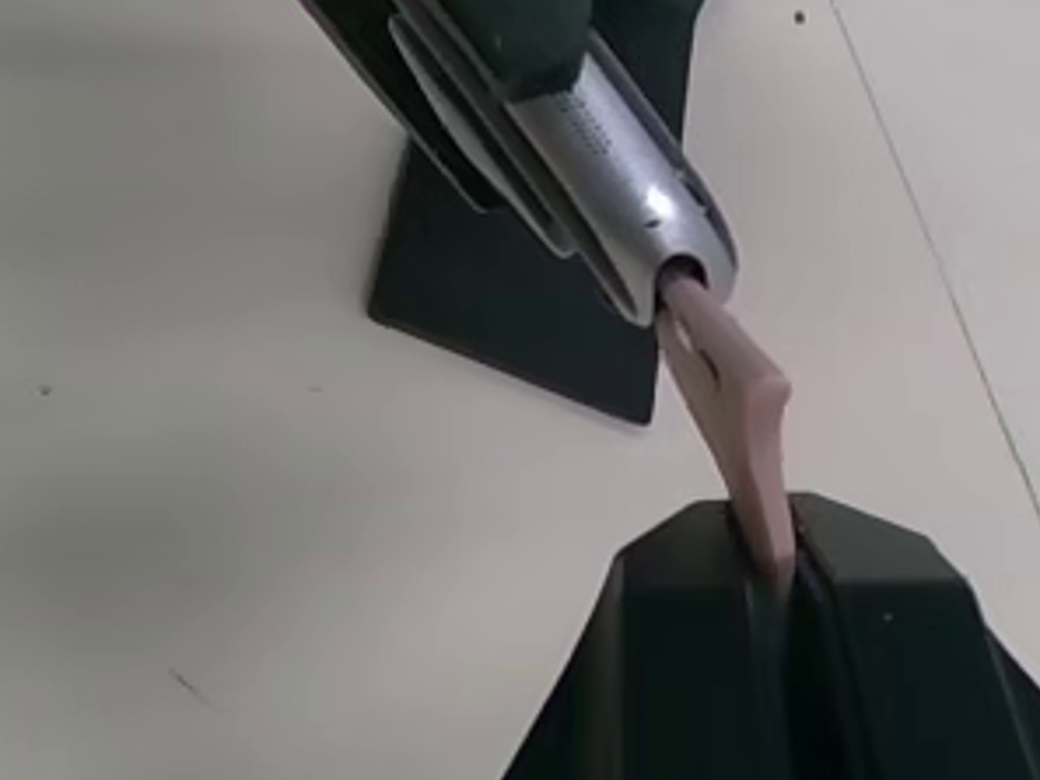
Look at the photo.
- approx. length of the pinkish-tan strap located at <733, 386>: 1.8 centimetres
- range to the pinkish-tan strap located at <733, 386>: 8.4 centimetres
